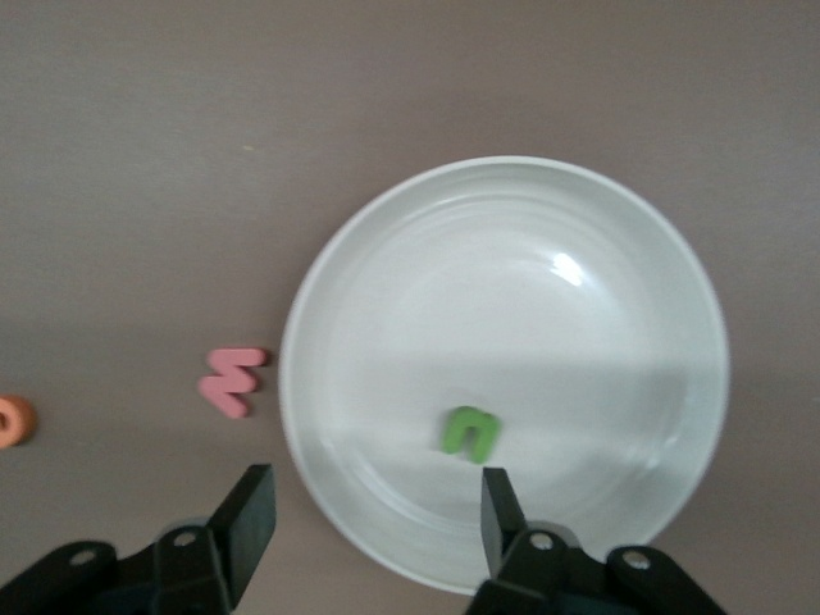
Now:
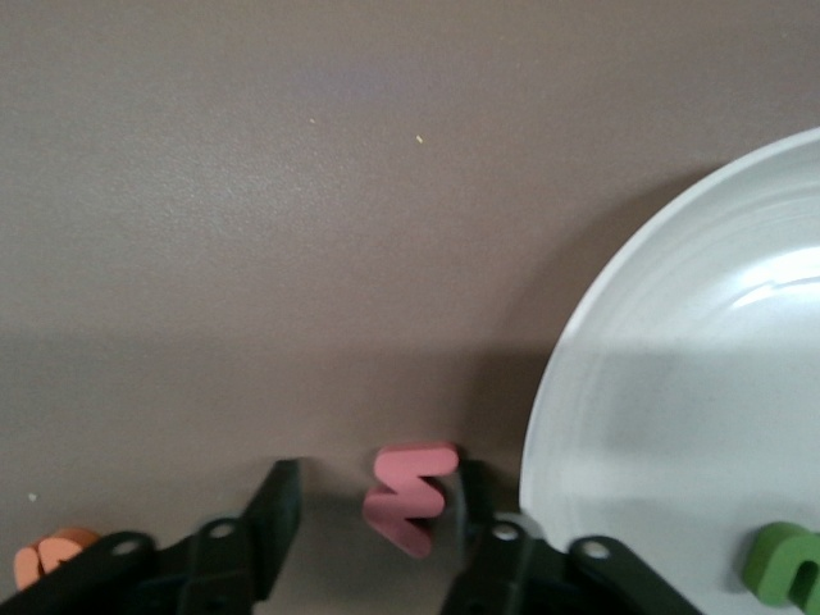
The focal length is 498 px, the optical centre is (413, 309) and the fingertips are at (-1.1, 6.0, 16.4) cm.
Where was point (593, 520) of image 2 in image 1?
[343, 401]
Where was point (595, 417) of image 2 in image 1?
[341, 336]
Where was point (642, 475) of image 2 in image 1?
[376, 374]
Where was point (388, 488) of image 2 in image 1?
[215, 372]
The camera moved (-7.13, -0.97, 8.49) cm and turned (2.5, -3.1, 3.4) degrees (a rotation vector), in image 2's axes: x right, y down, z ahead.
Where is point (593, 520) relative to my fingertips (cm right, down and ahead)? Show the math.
Same point in image 1: (343, 401)
Lens distortion: small
Corrected for the turn = (343, 401) rotated by (-2.5, 3.1, -3.4) degrees = (376, 426)
Shift in x = 376 − 593 = -217 px
Pixels from centre = 376 − 413 = -37 px
Depth = (focal length × move right − pixels from centre × move ahead) ÷ shift = (498 × (-7.13) − (-37) × 8.49) ÷ (-217) = (-3550.74 − (-314.13)) ÷ (-217) = -3236.61 ÷ (-217) = 14.9 cm
Right of the camera = (x − centre x) × depth ÷ focal length = (593 − 413) × 14.9 ÷ 498 = 5.4 cm
Down from the camera = (y − centre y) × depth ÷ focal length = (520 − 309) × 14.9 ÷ 498 = 6.3 cm
Offset = (right, down, depth) − fingertips = (5.4, 6.3, 14.9) − (-1.1, 6.0, 16.4) = (6.5, 0.3, -1.5) cm
Between the fingers? no
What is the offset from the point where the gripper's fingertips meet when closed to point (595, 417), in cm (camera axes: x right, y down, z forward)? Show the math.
Same point in image 1: (341, 336)
Lens distortion: small
Corrected for the turn = (341, 336) rotated by (-2.5, 3.1, -3.4) degrees = (370, 361)
Shift in x = 370 − 595 = -225 px
Pixels from centre = 370 − 413 = -43 px
Depth = (focal length × move right − pixels from centre × move ahead) ÷ shift = (498 × (-7.13) − (-43) × 8.49) ÷ (-225) = (-3550.74 − (-365.07)) ÷ (-225) = -3185.67 ÷ (-225) = 14.2 cm
Right of the camera = (x − centre x) × depth ÷ focal length = (595 − 413) × 14.2 ÷ 498 = 5.2 cm
Down from the camera = (y − centre y) × depth ÷ focal length = (417 − 309) × 14.2 ÷ 498 = 3.1 cm
Offset = (right, down, depth) − fingertips = (5.2, 3.1, 14.2) − (-1.1, 6.0, 16.4) = (6.3, -2.9, -2.2) cm
Between the fingers? no
